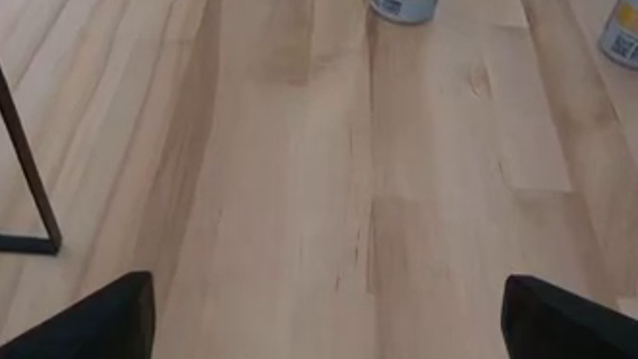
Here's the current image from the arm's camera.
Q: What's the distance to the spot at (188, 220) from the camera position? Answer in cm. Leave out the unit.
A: 37.6
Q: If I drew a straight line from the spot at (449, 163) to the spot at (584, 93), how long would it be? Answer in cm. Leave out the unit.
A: 14.5
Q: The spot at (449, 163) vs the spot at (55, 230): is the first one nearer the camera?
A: No.
